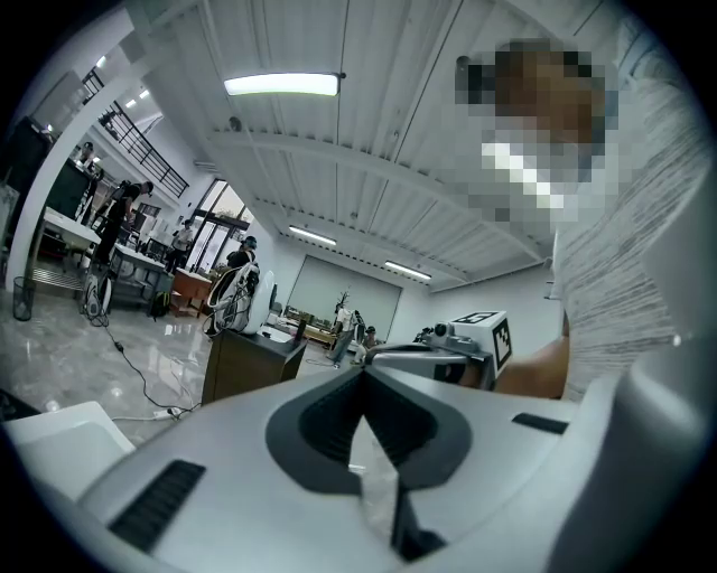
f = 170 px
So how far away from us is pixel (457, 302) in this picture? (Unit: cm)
That's 431.9 cm.
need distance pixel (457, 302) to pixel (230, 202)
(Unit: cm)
I get 792.6 cm.
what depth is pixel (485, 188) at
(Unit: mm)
1621 mm.
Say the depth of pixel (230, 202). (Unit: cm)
Roughly 468.2 cm.
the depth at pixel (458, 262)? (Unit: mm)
About 3570 mm from the camera.
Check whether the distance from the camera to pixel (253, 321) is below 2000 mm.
Yes
